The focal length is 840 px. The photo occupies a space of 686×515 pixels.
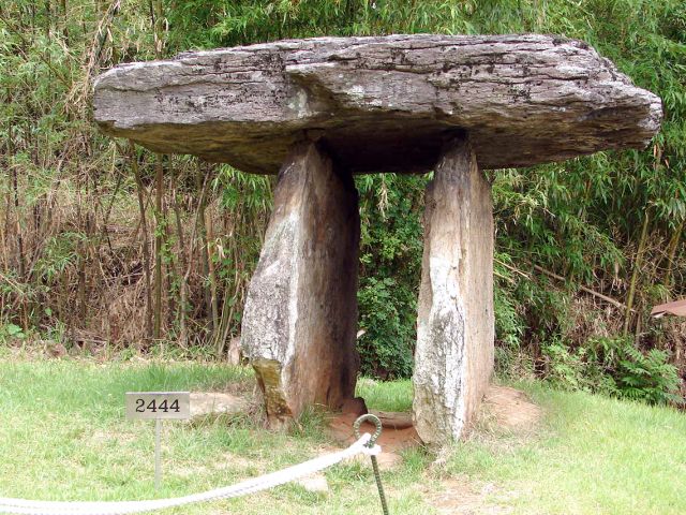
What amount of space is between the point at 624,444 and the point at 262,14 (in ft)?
14.5

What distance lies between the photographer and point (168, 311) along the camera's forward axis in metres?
9.10

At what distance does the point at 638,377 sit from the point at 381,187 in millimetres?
3592

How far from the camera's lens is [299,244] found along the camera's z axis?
17.9 feet

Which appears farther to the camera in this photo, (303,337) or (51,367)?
(51,367)

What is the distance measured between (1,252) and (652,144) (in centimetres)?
707

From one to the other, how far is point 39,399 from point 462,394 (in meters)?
3.00

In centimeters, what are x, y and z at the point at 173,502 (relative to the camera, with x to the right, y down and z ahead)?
(-61, 88, 303)

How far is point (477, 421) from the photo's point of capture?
5484mm

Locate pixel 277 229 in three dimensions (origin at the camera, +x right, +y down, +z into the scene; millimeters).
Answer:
(-429, -185, 5477)

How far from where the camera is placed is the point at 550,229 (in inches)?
376

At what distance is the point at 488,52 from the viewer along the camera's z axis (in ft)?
15.9

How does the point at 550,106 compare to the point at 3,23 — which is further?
the point at 3,23

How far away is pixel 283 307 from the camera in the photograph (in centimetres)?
525

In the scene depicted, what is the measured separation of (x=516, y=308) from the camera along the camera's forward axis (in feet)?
31.1

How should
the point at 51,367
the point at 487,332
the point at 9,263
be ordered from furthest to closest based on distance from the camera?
the point at 9,263 → the point at 51,367 → the point at 487,332

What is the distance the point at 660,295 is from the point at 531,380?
222cm

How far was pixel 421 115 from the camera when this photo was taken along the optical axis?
5062mm

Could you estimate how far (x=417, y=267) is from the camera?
30.0 ft

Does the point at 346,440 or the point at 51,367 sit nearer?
the point at 346,440

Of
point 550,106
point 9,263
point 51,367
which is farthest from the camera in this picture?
point 9,263

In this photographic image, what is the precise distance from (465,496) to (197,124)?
2762 millimetres

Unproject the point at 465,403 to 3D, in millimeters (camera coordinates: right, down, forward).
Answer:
(766, 913, 5246)
